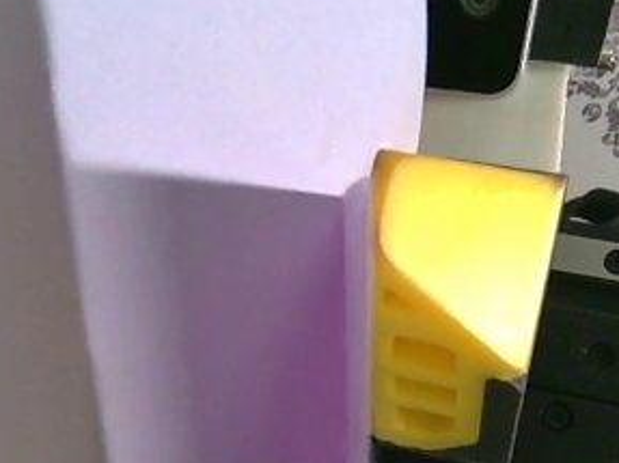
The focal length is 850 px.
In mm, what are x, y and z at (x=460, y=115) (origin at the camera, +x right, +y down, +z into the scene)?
(34, -26, 200)

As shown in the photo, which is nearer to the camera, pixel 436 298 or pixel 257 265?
pixel 257 265

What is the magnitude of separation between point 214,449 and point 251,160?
1.16 inches

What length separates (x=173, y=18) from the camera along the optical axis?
0.257 ft

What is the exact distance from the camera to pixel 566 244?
0.638ft

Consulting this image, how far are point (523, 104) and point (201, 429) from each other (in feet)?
0.47

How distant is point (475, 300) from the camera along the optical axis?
0.398 feet

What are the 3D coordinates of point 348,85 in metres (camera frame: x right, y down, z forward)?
(0.005, -0.018, 0.113)

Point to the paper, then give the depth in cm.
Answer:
[203, 367], 7.8 cm

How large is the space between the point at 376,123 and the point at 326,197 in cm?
2.3

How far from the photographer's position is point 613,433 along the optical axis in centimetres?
17.6

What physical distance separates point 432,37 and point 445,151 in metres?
0.03

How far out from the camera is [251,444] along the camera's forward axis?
0.08m

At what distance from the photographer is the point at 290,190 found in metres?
0.10

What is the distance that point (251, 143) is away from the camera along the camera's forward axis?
0.09 m

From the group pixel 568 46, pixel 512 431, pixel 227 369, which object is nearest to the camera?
pixel 227 369

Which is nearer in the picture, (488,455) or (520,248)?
(520,248)

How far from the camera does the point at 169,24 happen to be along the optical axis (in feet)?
0.26
